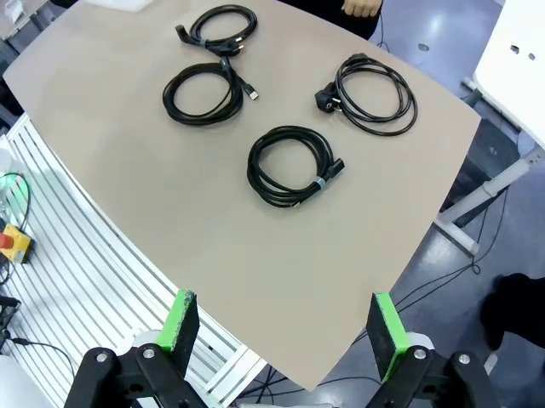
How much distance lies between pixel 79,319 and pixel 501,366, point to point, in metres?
approx. 1.789 m
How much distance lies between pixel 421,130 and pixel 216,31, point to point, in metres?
approx. 0.476 m
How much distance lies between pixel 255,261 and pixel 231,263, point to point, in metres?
approx. 0.037 m
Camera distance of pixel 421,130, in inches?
approx. 19.6 in
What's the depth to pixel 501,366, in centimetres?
approx. 111.9 cm
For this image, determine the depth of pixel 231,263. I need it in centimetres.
approx. 44.5 cm
